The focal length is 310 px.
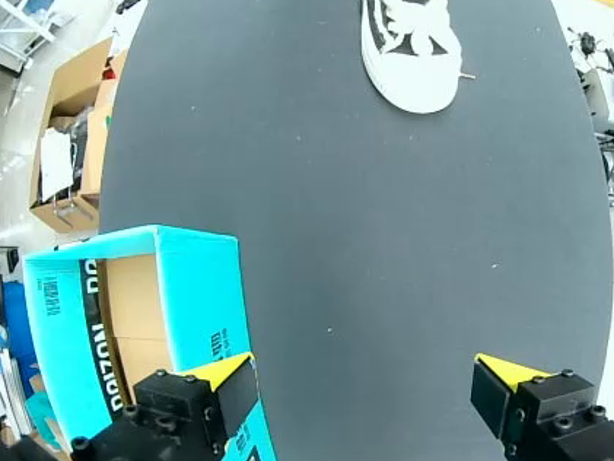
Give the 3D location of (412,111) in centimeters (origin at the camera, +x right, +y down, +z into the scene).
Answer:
(10.9, -13.2, 30.5)

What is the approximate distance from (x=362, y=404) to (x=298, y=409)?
0.074 meters

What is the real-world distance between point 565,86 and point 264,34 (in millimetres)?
409

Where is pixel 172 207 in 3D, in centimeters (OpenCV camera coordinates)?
(-16.2, -2.8, 34.6)

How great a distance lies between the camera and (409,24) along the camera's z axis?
246mm

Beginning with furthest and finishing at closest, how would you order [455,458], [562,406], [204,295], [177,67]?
[177,67]
[455,458]
[204,295]
[562,406]

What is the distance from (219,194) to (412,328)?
0.254 metres

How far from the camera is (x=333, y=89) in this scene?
322 millimetres

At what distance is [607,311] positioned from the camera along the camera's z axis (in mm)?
247

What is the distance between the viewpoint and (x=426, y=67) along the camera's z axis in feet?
0.866

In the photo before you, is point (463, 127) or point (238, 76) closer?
point (463, 127)

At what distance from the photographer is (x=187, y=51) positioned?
36.3 cm

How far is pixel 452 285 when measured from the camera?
0.949ft

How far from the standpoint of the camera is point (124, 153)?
1.206 feet

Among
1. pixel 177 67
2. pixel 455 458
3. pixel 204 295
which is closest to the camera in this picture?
pixel 204 295

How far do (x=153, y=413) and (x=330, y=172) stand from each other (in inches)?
10.96

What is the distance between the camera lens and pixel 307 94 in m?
0.327

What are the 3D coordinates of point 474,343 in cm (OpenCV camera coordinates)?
(17.8, 12.3, 28.1)

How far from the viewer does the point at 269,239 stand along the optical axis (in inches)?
12.73

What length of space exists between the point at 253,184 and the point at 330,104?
12.1cm

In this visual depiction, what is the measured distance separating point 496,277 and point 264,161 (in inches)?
11.08

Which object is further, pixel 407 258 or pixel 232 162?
pixel 232 162

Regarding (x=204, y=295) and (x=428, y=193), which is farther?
(x=428, y=193)
